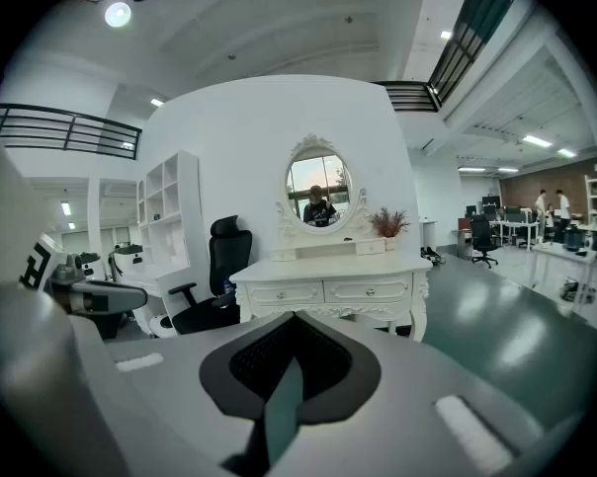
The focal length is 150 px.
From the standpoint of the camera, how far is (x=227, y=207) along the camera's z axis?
1.27 meters

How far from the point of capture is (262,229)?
1179 mm

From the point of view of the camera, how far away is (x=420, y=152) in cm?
279.5

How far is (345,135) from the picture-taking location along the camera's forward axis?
0.89 m

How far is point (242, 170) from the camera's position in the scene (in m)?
1.17

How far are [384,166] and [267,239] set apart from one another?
3.328ft

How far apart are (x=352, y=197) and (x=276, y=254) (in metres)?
0.62

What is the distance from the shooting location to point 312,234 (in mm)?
1013

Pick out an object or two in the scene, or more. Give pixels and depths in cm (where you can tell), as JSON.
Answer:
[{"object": "oval mirror", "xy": [318, 190]}, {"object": "table", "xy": [331, 272], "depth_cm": 63.8}]

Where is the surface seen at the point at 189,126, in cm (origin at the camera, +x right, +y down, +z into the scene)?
(-133.9, -137.3, 134.0)

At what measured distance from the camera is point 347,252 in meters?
0.91

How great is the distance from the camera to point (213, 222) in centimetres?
122.1

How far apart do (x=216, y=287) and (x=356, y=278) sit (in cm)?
112.3

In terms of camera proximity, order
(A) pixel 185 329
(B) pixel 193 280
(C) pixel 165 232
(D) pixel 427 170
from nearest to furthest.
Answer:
(A) pixel 185 329
(B) pixel 193 280
(C) pixel 165 232
(D) pixel 427 170

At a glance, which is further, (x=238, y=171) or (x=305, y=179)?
(x=238, y=171)

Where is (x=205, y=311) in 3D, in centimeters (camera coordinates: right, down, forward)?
(-70.2, 54.6, 94.8)

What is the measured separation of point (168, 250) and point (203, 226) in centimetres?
66.2

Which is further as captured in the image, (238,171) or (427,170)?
(427,170)
